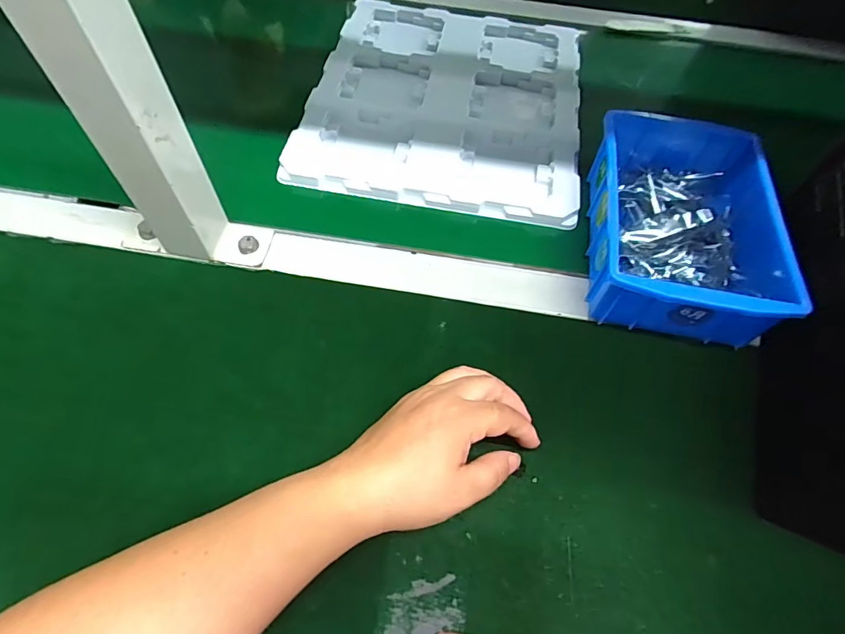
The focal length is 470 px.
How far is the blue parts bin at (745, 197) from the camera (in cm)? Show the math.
Edge pixels: (698, 120), (699, 341)
Actual size: about 18.1 cm
Size in the image = sqrt((699 - 698)^2 + (341 - 120)^2) = 221 px
Depth = focal length * actual size / size in the image = 470 * 18.1 / 221 = 38.5 cm
